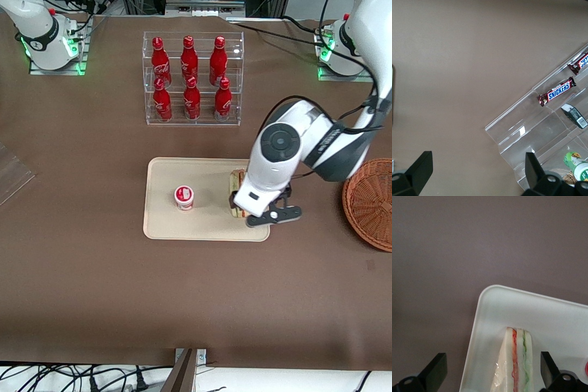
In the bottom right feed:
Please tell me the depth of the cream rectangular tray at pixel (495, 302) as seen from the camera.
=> 11.8 in.
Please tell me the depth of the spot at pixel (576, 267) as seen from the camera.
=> 11.1 in.
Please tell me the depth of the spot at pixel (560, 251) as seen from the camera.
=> 11.1 in.
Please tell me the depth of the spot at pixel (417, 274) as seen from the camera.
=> 12.5 in.
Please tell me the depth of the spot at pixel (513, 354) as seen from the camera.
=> 10.4 in.
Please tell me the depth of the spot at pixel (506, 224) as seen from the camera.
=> 11.5 in.
